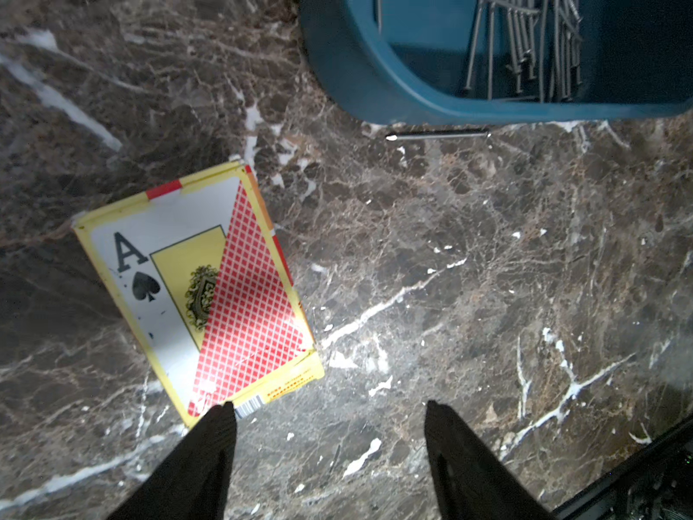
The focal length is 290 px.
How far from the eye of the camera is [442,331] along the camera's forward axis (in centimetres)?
20.5

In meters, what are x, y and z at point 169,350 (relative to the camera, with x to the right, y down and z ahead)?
(-0.073, 0.035, 0.117)

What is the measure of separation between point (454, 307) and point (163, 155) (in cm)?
19.1

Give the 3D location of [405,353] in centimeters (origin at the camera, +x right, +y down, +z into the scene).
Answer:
(3.8, 5.7, 19.5)

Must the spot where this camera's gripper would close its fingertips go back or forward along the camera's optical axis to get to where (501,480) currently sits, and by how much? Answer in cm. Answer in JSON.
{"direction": "back", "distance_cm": 3.0}

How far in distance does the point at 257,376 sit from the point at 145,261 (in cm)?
6.7

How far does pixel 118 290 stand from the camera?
10.7 cm

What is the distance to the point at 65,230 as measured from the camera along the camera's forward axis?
0.368ft

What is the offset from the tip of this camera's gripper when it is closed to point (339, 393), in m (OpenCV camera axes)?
(0.000, 0.027, 0.082)

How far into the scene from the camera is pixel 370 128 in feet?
0.531

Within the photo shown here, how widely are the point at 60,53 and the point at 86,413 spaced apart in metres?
0.139

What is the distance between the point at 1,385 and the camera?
0.111 m

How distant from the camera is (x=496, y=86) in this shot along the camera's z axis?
18.9 centimetres

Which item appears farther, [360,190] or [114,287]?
[360,190]

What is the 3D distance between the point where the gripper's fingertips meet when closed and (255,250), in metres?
0.070

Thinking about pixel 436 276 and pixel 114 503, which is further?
pixel 436 276

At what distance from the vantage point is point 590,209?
0.839ft

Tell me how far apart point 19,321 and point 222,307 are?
0.078 m

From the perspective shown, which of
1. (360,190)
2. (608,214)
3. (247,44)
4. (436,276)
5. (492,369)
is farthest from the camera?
(608,214)

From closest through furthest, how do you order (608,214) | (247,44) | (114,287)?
(114,287)
(247,44)
(608,214)

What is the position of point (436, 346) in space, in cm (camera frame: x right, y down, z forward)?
(6.1, 5.5, 20.5)

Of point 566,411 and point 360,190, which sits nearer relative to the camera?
point 360,190

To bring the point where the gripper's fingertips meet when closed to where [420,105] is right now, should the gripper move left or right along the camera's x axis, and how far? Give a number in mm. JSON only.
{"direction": "right", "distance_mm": 30}

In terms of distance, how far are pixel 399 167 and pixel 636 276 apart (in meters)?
0.291

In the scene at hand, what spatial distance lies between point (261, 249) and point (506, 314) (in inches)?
7.63

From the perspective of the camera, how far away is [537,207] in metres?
0.228

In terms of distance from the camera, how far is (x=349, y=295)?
17.1 centimetres
